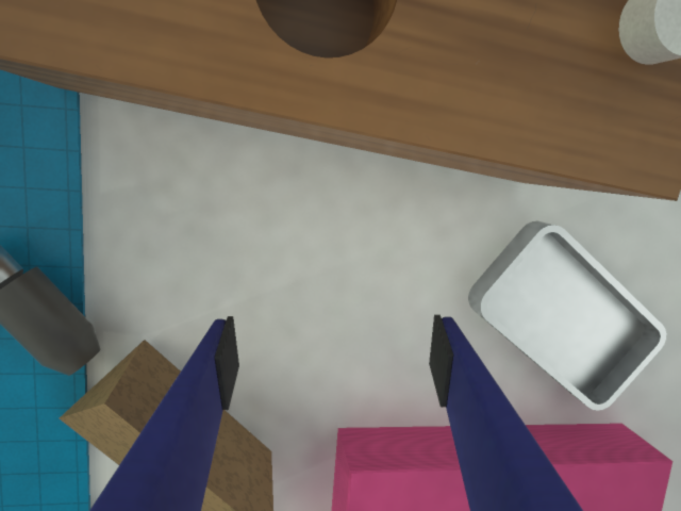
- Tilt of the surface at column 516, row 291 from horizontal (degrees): 0
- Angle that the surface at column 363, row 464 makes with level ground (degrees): 90
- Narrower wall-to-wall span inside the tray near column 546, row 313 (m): 0.035
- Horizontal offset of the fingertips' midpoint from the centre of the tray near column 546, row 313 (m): 0.091
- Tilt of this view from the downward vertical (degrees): 15
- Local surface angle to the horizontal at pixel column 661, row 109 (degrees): 0
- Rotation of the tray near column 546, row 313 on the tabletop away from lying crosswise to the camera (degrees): 40
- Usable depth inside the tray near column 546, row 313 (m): 0.008
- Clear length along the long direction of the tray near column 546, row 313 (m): 0.064
